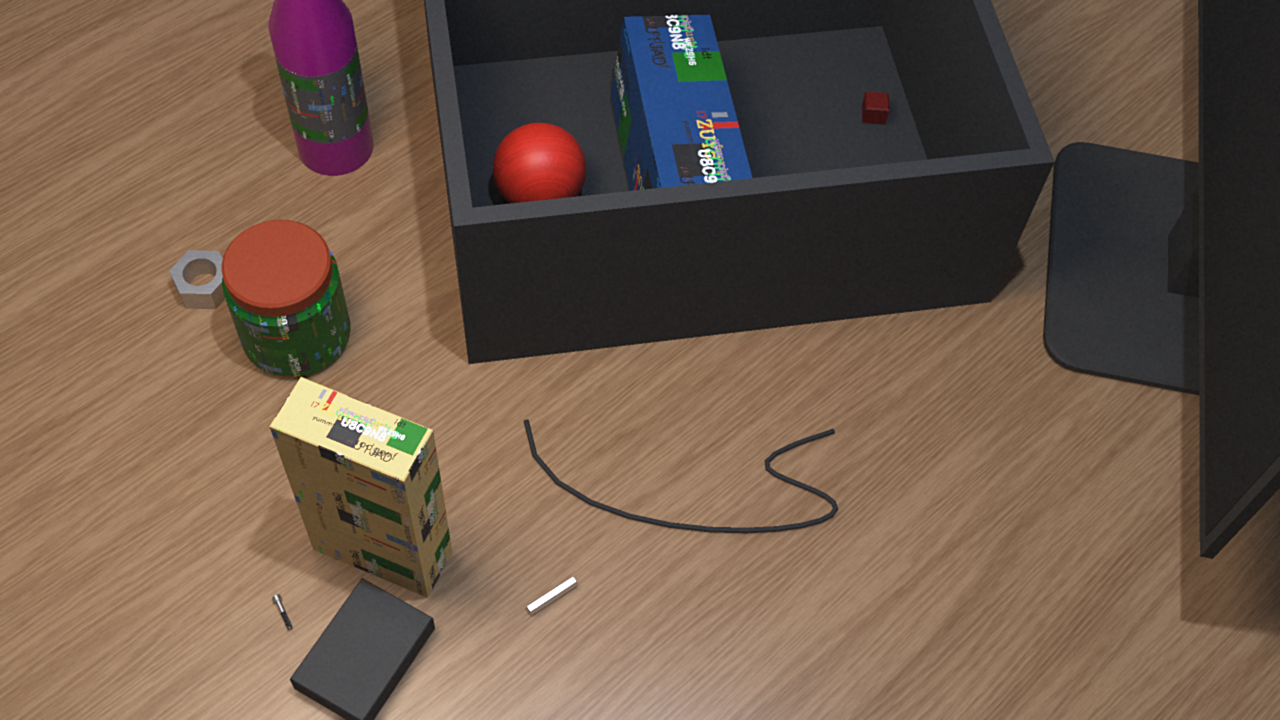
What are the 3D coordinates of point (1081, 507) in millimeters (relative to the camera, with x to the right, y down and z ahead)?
(312, 104, 1035)

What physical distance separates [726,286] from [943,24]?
0.902 ft

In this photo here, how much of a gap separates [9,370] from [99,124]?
0.755 feet

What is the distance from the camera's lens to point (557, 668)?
37.66 inches

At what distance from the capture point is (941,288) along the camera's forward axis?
1092 millimetres

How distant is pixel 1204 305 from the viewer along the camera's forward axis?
99.4cm

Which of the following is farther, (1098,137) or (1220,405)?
(1098,137)

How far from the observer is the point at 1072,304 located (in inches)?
43.80

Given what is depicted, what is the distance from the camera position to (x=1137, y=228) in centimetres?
115.3

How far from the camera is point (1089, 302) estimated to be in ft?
3.65

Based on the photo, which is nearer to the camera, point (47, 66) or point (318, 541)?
point (318, 541)

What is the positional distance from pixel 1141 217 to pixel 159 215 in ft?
2.52

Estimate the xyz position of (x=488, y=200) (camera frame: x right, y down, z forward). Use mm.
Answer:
(-119, -125, 1147)

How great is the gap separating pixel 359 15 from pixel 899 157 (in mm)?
470

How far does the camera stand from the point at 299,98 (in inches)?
42.58

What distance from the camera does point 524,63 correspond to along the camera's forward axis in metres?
1.22

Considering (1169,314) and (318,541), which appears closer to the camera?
(318,541)
